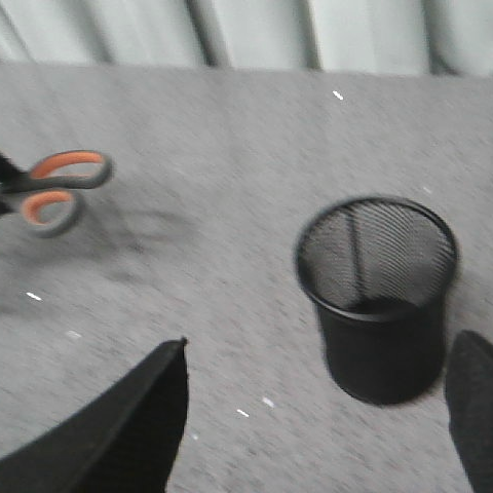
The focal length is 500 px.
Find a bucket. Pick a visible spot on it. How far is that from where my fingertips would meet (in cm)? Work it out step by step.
Where the fingertips would meet: pixel (322, 372), depth: about 11.7 cm
Bucket: pixel (377, 293), depth: about 34.9 cm
Ahead = object depth - fingertip depth = 34.9 - 11.7 = 23.2 cm
Right of the fingertips: about 4.0 cm
Down from the fingertips: about 0.8 cm
Distance = sqrt(ahead^2 + right^2 + down^2) = sqrt(23.2^2 + 4.0^2 + 0.8^2) = 23.6 cm
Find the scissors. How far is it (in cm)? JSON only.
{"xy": [51, 185], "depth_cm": 37.1}
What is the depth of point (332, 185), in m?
0.462
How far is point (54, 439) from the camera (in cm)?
7.5
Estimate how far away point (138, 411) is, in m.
0.084
